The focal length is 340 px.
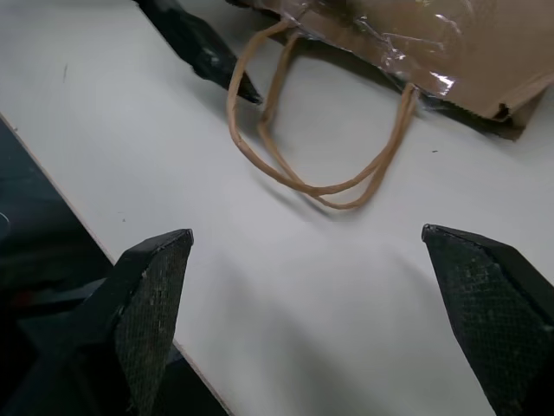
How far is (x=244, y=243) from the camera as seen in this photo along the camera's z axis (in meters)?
0.16

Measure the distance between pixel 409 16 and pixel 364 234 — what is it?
0.368ft

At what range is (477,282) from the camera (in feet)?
0.25

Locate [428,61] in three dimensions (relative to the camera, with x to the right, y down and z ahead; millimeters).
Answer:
(78, -74, 170)

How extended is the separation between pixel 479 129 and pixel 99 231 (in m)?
0.20

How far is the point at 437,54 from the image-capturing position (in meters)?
0.17

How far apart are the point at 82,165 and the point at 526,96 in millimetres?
225

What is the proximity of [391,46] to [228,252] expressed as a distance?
0.13 m

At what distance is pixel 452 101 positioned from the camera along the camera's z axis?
0.17m

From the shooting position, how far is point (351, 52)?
0.18 metres

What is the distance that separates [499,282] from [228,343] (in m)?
0.10

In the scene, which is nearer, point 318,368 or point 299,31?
point 318,368

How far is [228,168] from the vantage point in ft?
0.57

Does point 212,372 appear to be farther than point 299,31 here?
No

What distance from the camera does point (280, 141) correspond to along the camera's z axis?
178mm

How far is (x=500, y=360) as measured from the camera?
0.224 ft

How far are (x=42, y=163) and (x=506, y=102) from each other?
24.4 centimetres

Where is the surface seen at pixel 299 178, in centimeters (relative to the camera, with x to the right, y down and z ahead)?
(1.3, -1.4, 16.9)

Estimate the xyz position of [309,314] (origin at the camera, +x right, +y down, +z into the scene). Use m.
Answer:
(0.015, 0.044, 0.141)

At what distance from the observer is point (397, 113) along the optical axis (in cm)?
17.8

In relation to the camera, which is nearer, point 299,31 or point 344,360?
point 344,360
